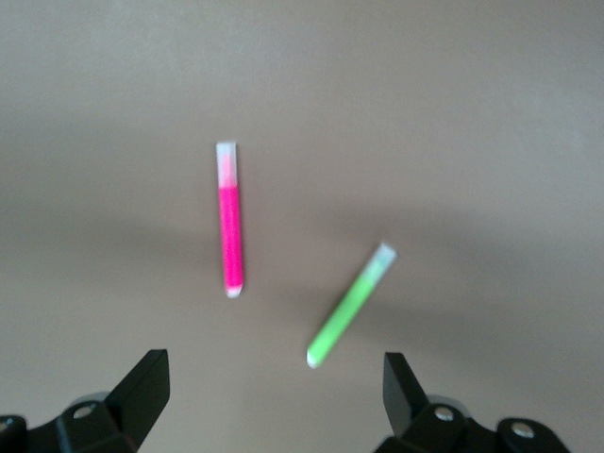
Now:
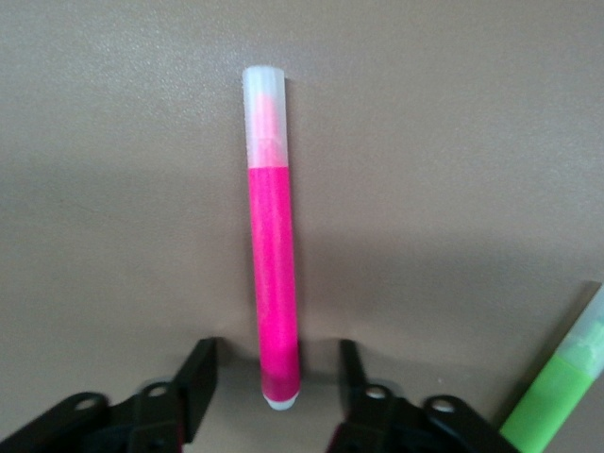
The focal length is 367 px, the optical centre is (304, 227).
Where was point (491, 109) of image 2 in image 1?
[332, 162]
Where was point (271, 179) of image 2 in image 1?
[228, 192]
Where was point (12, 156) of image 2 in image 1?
[106, 173]
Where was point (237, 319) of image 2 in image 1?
[214, 254]
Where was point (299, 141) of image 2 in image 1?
[243, 173]
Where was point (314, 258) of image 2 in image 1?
[250, 227]
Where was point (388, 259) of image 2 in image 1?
[284, 229]
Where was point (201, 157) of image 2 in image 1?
[197, 178]
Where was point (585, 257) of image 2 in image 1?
[377, 232]
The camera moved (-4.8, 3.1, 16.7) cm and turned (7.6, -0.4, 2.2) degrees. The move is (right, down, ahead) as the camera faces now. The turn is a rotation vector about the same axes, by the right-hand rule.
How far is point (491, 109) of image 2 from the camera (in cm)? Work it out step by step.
In image 1: (332, 162)
Lens distortion: small
Corrected for the turn = (332, 162) rotated by (-7.6, 0.4, -2.2) degrees = (333, 210)
Shift in x = 333 − 491 = -158 px
Pixels from centre = 333 − 304 = 29 px
Depth = (focal length × move right − pixels from centre × move ahead) / shift = (367 × (-4.8) − 29 × 16.7) / (-158) = (-1761.6 − 484.3) / (-158) = -2245.9 / (-158) = 14.2 cm
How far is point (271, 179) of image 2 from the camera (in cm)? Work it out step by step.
In image 1: (228, 192)
Lens distortion: small
Corrected for the turn = (228, 192) rotated by (-7.6, 0.4, -2.2) degrees = (231, 244)
Shift in y = 244 − 179 = 65 px
Pixels from centre = 244 − 227 = 17 px
Depth = (focal length × move down − pixels from centre × move ahead) / shift = (367 × 3.1 − 17 × 16.7) / 65 = (1137.7 − 283.9) / 65 = 853.8 / 65 = 13.1 cm
